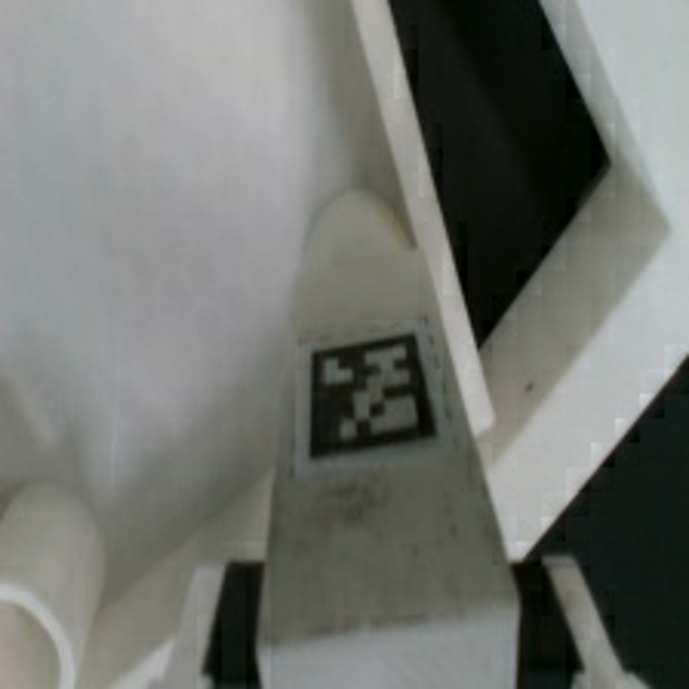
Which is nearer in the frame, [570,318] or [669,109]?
[669,109]

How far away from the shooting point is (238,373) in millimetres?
137

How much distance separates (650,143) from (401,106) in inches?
2.23

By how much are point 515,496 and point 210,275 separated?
9.0 cm

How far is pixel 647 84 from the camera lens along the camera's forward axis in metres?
0.10

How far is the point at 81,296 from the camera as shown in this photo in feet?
0.43

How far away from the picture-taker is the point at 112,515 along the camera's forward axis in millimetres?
149

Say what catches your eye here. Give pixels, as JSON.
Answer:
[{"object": "round socket", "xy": [44, 573]}, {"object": "leg", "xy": [382, 395]}]

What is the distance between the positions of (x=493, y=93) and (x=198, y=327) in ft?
0.28

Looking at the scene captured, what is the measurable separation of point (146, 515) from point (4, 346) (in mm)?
46

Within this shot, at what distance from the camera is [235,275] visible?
12.9 cm

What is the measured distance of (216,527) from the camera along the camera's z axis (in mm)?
149

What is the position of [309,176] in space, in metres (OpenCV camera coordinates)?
(-0.010, -0.023, 0.123)

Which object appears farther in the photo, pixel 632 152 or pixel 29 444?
pixel 29 444

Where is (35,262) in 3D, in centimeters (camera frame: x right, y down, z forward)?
(-8.2, -1.1, 12.7)

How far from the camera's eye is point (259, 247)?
127 mm

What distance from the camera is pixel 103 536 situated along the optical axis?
151 millimetres

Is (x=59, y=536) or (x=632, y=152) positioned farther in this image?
(x=59, y=536)
